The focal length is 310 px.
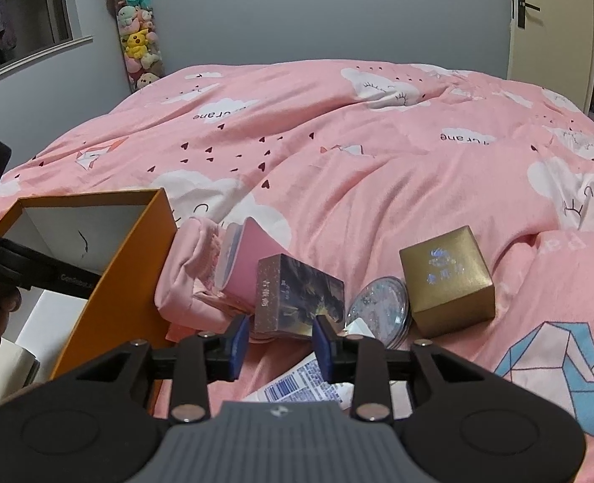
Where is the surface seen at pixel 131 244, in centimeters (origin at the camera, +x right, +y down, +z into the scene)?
(-11.4, 0.2, 19.7)

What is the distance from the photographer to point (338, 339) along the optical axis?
0.107 m

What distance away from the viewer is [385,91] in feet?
2.175

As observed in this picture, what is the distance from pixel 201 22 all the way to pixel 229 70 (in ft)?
3.262

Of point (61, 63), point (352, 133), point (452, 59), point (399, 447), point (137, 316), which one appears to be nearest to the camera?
point (399, 447)

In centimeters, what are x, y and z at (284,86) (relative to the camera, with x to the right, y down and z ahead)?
(-2.5, -34.4, 63.7)

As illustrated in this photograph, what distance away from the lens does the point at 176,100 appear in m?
0.705

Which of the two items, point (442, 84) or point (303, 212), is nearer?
point (303, 212)

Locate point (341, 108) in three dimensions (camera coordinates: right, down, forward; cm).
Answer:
(9.2, -27.1, 60.0)

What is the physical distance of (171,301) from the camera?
0.208 meters

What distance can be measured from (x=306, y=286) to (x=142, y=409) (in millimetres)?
193

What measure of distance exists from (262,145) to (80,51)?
5.963 feet

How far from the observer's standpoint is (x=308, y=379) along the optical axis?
8.54 inches

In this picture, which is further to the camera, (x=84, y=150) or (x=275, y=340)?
(x=84, y=150)

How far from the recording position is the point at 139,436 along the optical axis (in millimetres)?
44

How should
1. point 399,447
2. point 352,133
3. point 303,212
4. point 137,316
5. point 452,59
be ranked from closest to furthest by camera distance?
point 399,447 < point 137,316 < point 303,212 < point 352,133 < point 452,59

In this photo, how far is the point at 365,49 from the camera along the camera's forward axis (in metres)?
1.651

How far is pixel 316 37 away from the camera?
164.8 cm

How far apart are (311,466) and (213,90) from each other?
2.587 ft

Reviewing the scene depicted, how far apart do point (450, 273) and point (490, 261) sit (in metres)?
0.055

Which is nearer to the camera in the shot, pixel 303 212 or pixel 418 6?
pixel 303 212

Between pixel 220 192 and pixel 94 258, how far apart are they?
17.7cm

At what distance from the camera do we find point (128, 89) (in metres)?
1.854
